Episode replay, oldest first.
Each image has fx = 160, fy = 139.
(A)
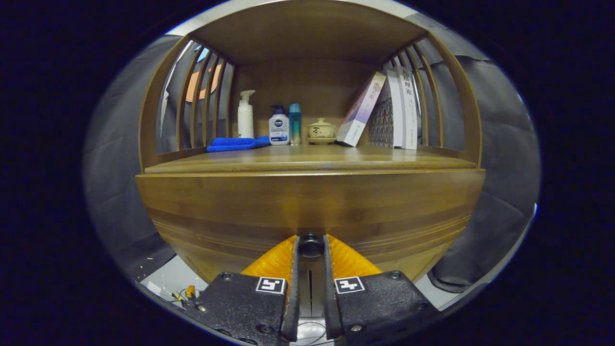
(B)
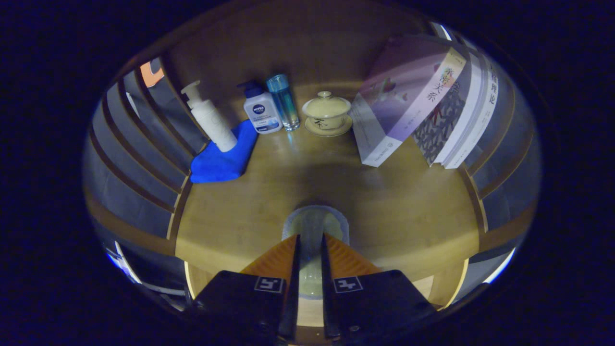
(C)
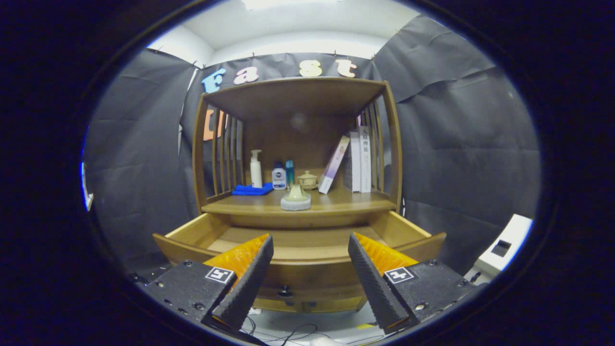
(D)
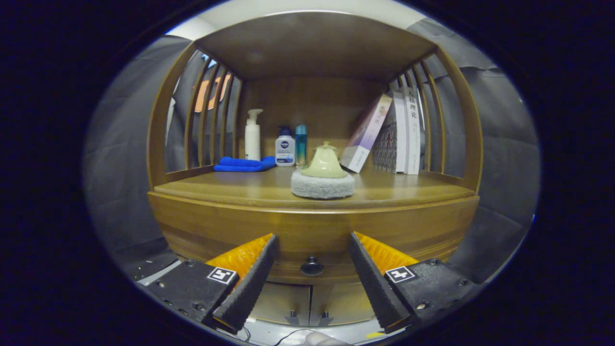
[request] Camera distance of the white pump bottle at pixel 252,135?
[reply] 41 centimetres.
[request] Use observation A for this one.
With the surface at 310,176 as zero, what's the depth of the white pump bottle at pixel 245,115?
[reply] 24 centimetres.
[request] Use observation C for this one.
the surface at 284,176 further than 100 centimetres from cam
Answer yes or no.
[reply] No.
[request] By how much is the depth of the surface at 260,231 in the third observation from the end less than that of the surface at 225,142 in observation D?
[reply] 22 centimetres.
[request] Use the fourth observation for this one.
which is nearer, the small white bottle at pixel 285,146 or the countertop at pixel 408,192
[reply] The countertop.
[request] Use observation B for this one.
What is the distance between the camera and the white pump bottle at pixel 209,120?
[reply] 22 centimetres.
